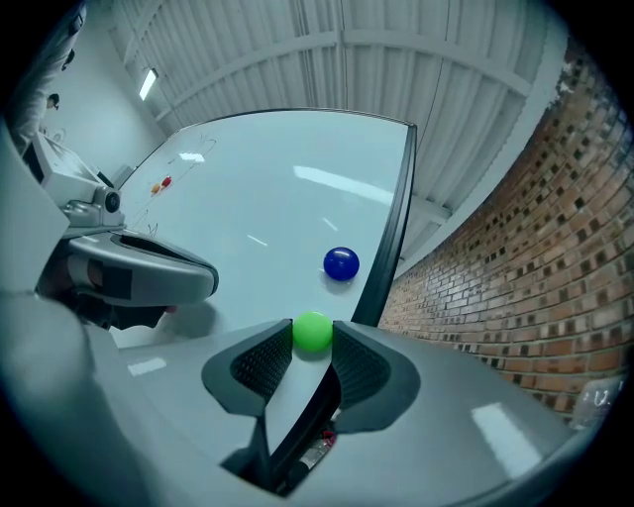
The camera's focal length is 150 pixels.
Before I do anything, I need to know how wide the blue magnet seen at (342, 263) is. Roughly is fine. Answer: roughly 3cm
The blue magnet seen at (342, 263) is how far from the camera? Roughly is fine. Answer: roughly 12cm
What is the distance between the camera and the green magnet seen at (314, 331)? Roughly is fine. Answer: roughly 11cm
